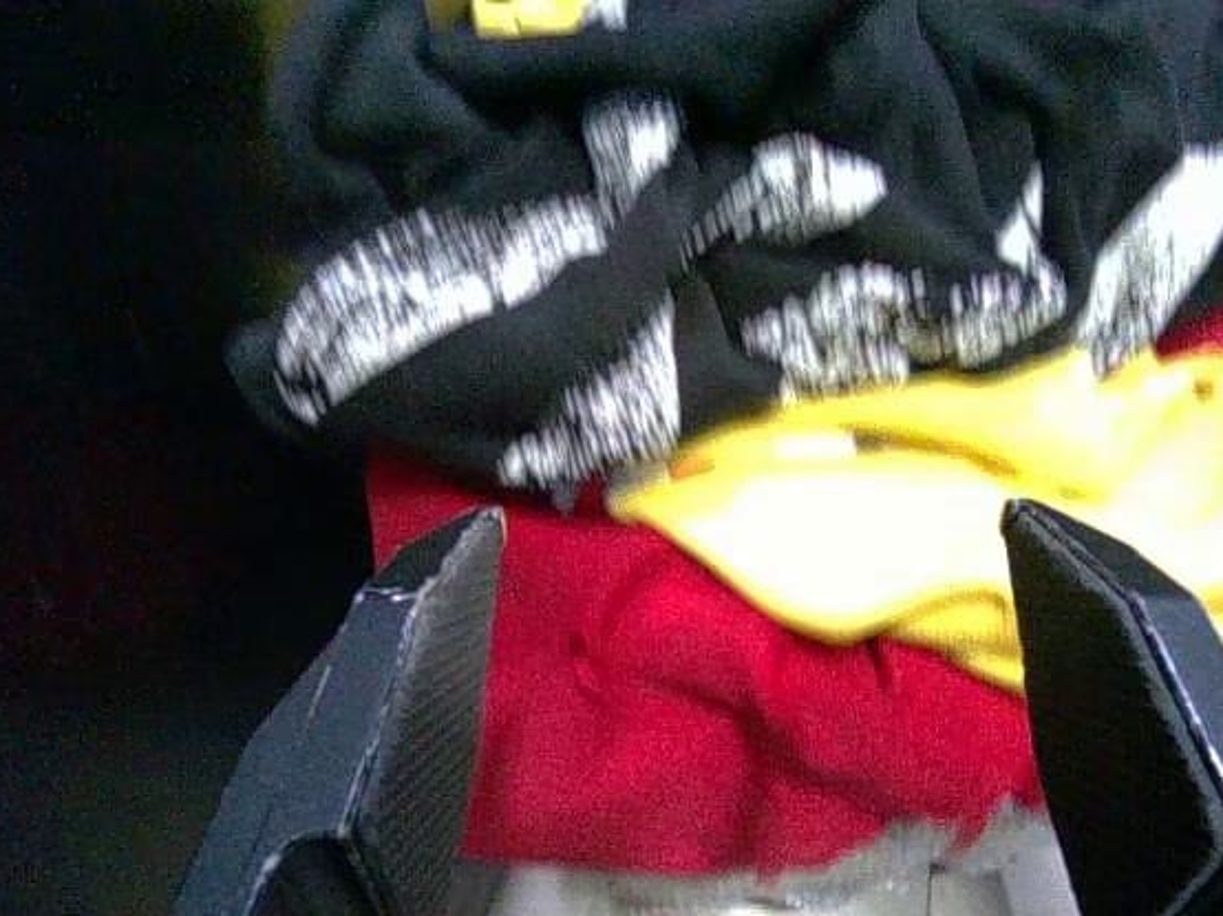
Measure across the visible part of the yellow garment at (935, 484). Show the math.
Actual size ≈ 7.3 cm
Edge pixels: (923, 378), (956, 661)
Size in pixels = √((956 - 923)² + (661 - 378)²) = 285 px
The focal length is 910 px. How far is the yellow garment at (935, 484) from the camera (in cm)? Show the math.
Depth = focal length · actual size / size in pixels = 910 · 7.3 / 285 = 23.3 cm
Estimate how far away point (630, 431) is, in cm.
20.6
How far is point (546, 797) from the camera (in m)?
0.25
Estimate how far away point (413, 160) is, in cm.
20.9
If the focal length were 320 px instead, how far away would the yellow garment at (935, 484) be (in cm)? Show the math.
Depth = focal length · actual size / size in pixels = 320 · 7.3 / 285 = 8.2 cm
